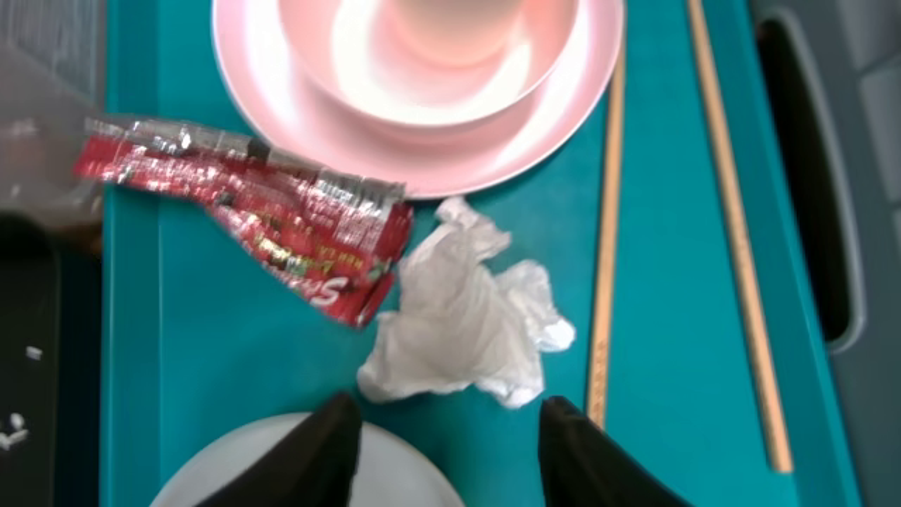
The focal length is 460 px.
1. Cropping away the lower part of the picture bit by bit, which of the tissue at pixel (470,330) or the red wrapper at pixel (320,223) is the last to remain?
the red wrapper
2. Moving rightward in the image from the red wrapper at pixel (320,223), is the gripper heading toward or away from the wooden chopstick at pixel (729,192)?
toward
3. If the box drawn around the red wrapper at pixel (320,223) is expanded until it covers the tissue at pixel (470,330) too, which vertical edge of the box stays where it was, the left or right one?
left
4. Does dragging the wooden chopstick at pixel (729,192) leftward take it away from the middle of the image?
no
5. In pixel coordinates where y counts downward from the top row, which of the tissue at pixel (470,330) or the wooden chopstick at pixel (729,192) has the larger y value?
the tissue
